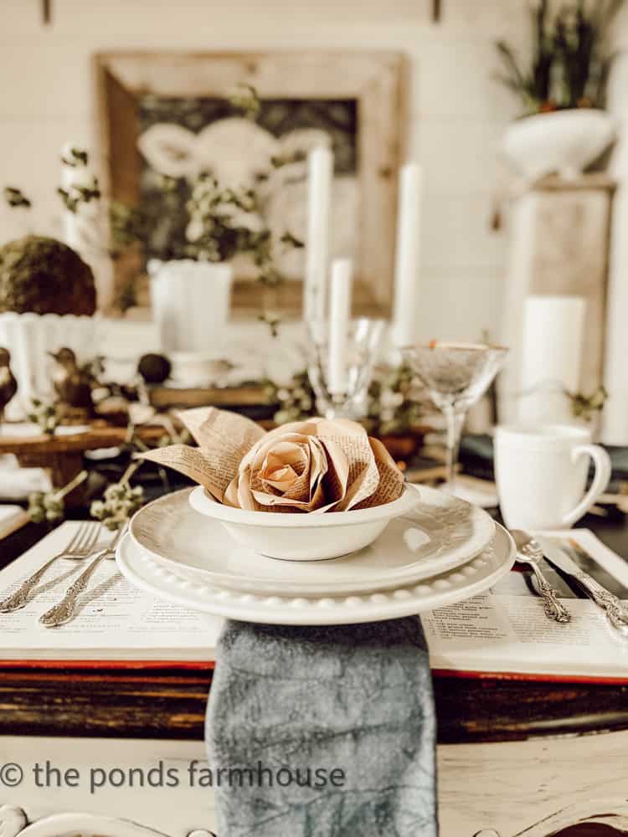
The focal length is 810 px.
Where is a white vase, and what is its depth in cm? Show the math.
Pixel: (558, 141)
Endpoints: (506, 152), (615, 130)
Span in pixels = √((615 - 506)² + (152 - 130)²) = 111 px
True span ≈ 26.3 cm
Depth = focal length · true span / span in pixels = 810 · 26.3 / 111 = 191.9 cm
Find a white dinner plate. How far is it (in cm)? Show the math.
Pixel: (320, 605)
Endpoints: (136, 585), (511, 565)
Span in pixels = √((511 - 136)² + (585 - 565)²) = 376 px
True span ≈ 23.6 cm
Depth = focal length · true span / span in pixels = 810 · 23.6 / 376 = 50.8 cm
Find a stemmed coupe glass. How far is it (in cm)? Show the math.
Pixel: (455, 382)
Endpoints: (451, 491), (456, 344)
Span in pixels = √((456 - 451)² + (491 - 344)²) = 147 px
True span ≈ 15.0 cm
Depth = focal length · true span / span in pixels = 810 · 15.0 / 147 = 82.7 cm
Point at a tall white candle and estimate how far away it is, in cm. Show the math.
Pixel: (406, 256)
Endpoints: (403, 345), (411, 162)
Span in pixels = √((411 - 403)² + (345 - 162)²) = 183 px
True span ≈ 24.6 cm
Depth = focal length · true span / span in pixels = 810 · 24.6 / 183 = 108.9 cm
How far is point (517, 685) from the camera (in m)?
0.52
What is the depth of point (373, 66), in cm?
212.7
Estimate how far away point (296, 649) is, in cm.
51.5
